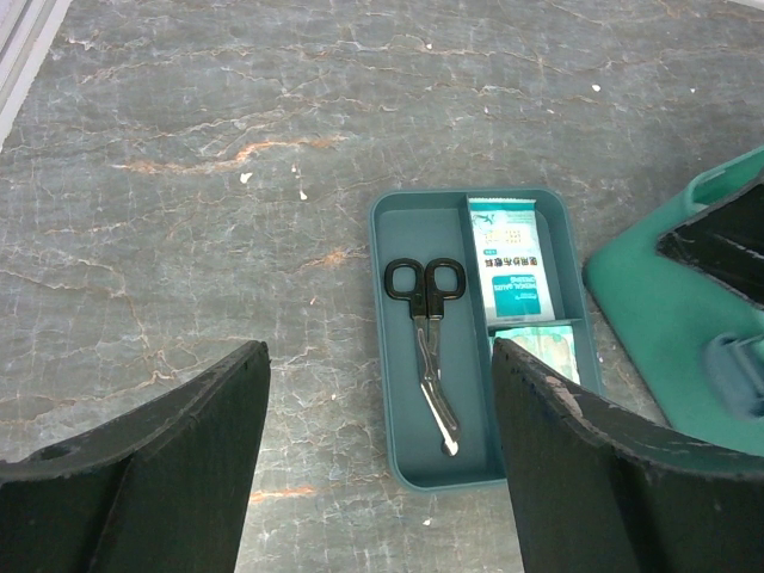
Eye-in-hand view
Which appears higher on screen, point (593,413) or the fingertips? the fingertips
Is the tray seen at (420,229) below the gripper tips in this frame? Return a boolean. false
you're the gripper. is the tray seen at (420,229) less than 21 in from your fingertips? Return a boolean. true
